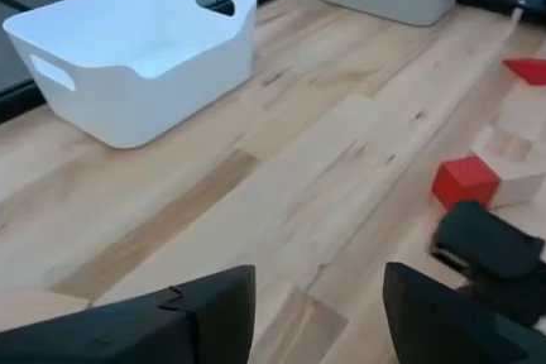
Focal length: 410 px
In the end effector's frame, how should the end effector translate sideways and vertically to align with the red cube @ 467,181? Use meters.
To line the gripper up with the red cube @ 467,181 in its own frame, it should move 0.123 m to the right and 0.024 m down.
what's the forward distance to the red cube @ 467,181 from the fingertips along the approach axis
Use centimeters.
18.8 cm ahead.
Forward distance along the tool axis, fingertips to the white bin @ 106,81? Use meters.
0.225 m forward.
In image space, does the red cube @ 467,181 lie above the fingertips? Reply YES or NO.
YES.
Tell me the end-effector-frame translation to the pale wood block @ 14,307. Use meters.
Move the gripper 0.152 m to the left, 0.066 m down and 0.089 m forward.
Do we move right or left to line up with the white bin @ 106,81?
Left!
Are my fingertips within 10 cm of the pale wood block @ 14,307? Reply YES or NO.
NO
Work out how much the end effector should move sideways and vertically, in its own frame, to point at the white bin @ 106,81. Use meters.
To line the gripper up with the white bin @ 106,81 in its own frame, it should move 0.142 m to the left and 0.043 m up.
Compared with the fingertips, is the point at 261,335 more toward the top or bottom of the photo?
The point at 261,335 is nearer the bottom of the photo than the fingertips.
